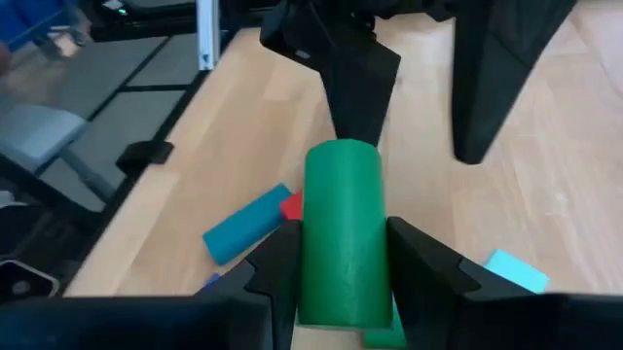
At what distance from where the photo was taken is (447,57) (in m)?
0.341

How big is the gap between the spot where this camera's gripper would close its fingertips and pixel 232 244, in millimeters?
135

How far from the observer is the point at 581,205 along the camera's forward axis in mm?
209

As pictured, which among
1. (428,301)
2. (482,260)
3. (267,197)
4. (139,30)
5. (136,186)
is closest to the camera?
(428,301)

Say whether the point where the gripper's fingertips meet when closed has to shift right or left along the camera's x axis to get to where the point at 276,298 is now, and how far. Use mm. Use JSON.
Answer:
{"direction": "left", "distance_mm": 18}

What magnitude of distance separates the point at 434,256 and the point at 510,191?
0.188 metres

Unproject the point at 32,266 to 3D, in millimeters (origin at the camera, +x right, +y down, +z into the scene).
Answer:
(-197, 64, 219)

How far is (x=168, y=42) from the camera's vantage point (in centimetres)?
50.5

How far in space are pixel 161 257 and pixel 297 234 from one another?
19.3 cm

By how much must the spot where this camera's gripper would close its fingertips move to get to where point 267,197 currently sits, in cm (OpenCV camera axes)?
(-4.5, -0.2, 13.2)

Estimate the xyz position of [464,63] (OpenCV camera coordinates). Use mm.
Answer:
(46, -34, 94)

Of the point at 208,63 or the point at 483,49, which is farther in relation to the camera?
the point at 208,63

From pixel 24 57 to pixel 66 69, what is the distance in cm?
44.7

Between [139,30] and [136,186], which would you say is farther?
[139,30]

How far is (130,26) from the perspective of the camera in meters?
0.520

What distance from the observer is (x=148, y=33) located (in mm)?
520

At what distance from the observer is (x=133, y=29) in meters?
0.520

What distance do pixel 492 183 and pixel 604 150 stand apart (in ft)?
0.290

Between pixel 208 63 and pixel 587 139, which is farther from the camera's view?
pixel 208 63

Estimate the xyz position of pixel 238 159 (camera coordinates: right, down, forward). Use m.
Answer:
(-0.070, -0.015, 0.295)

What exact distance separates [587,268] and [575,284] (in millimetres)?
14

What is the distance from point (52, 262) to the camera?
234 mm

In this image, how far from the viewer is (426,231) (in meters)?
0.217

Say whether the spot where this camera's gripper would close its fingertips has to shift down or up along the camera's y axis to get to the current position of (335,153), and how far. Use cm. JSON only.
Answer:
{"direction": "up", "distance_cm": 2.6}

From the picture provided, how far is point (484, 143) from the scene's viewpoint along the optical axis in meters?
0.100

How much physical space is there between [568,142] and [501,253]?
0.424ft

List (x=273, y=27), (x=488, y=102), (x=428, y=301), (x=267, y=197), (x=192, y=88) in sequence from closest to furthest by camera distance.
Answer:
(x=428, y=301) < (x=488, y=102) < (x=273, y=27) < (x=267, y=197) < (x=192, y=88)
